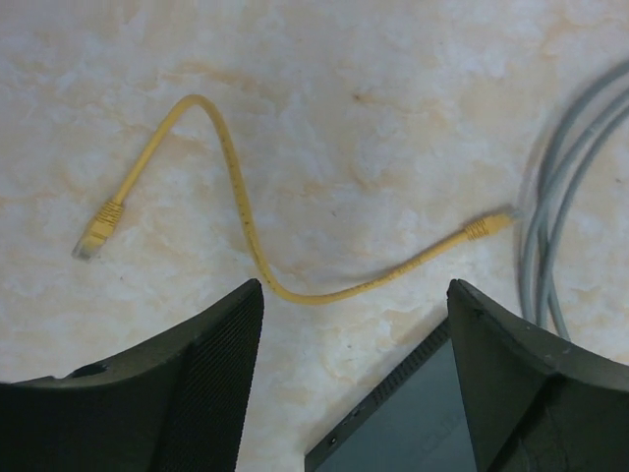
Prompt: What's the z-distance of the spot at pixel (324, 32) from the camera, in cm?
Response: 29.2 centimetres

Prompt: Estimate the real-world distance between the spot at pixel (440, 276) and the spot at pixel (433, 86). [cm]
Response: 14.0 centimetres

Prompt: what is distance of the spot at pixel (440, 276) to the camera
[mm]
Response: 313 millimetres

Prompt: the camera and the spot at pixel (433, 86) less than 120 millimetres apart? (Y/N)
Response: N

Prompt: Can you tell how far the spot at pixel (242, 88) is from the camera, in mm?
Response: 295 millimetres

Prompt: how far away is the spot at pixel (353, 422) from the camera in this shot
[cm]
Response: 30.6 centimetres

